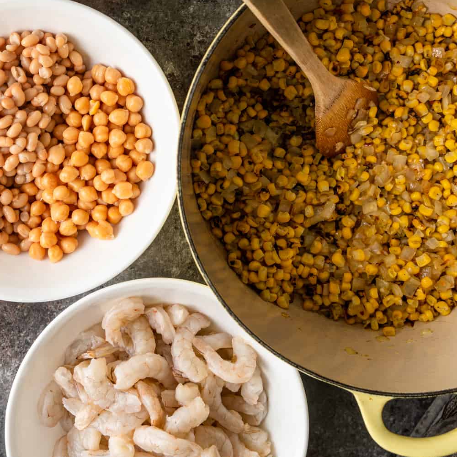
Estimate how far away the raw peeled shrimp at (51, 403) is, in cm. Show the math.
Opposite edges: (48, 383), (54, 426)
Actual size ≈ 2.9 cm
Size in the image = √((54 − 48)² + (426 − 383)²) = 43 px
Focal length ≈ 840 px
Depth = focal length × actual size ÷ size in the image = 840 × 2.9 ÷ 43 = 56.7 cm
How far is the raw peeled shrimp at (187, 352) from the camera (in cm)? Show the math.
Opposite edges: (193, 312), (192, 382)
Actual size ≈ 4.5 cm
Size in the image = √((193 − 192)² + (382 − 312)²) = 70 px
Depth = focal length × actual size ÷ size in the image = 840 × 4.5 ÷ 70 = 54.0 cm
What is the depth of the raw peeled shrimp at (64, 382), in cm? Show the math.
Opposite edges: (60, 366), (71, 397)
Actual size ≈ 2.2 cm
Size in the image = √((71 − 60)² + (397 − 366)²) = 33 px
Depth = focal length × actual size ÷ size in the image = 840 × 2.2 ÷ 33 = 56.0 cm
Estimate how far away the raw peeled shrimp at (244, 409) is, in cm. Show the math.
Opposite edges: (222, 402), (267, 402)
Actual size ≈ 3.1 cm
Size in the image = 267 − 222 = 45 px
Depth = focal length × actual size ÷ size in the image = 840 × 3.1 ÷ 45 = 57.9 cm
